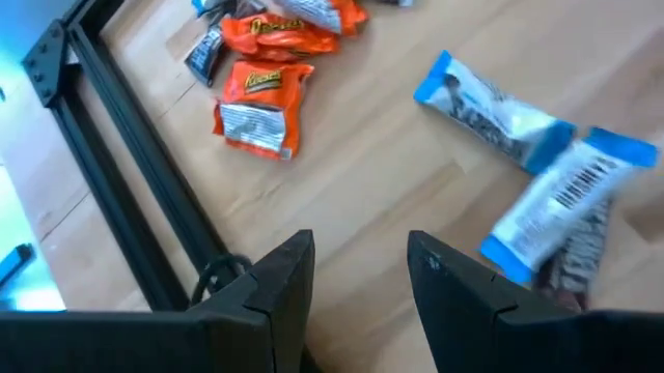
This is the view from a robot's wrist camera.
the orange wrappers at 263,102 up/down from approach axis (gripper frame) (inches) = up by 1.2
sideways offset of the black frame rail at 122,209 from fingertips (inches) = left by 7.5
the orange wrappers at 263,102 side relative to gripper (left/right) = left
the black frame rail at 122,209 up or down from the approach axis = down
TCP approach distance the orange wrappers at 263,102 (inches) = 6.1
